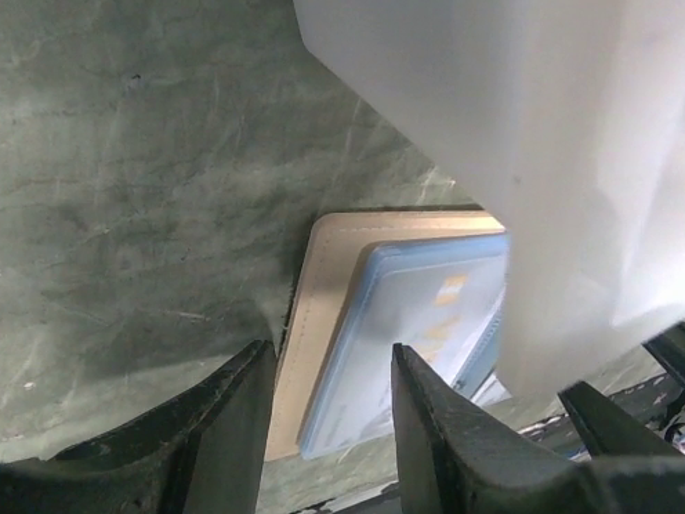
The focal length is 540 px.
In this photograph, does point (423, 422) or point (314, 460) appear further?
point (314, 460)

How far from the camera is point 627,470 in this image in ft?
0.099

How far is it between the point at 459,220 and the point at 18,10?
0.363 ft

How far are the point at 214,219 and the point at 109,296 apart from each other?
0.095 ft

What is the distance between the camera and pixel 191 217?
0.385ft

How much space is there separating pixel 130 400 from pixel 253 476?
4.5cm

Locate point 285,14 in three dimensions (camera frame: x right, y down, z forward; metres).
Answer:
(-0.010, -0.044, 0.101)

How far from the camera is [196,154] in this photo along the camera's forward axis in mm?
109

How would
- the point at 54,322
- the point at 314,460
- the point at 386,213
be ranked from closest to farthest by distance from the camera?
the point at 54,322 → the point at 386,213 → the point at 314,460

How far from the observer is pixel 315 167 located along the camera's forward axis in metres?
0.124

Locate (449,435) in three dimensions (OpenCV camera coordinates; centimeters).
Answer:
(1.6, 2.6, 7.8)

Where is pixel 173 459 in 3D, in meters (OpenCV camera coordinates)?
(-0.023, 0.027, 0.071)

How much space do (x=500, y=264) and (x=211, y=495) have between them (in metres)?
0.112

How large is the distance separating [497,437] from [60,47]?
9.1 centimetres

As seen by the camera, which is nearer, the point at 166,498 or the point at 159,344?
the point at 166,498

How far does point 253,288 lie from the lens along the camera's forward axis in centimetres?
13.8

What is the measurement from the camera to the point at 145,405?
0.146m

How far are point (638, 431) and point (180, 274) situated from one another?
7.90 inches

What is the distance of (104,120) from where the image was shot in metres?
0.097

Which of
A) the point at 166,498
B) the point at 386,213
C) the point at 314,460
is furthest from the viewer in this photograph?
the point at 314,460

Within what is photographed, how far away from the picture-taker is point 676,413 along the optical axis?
40.3cm

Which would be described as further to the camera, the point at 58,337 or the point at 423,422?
the point at 58,337

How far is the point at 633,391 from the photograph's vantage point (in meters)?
0.345
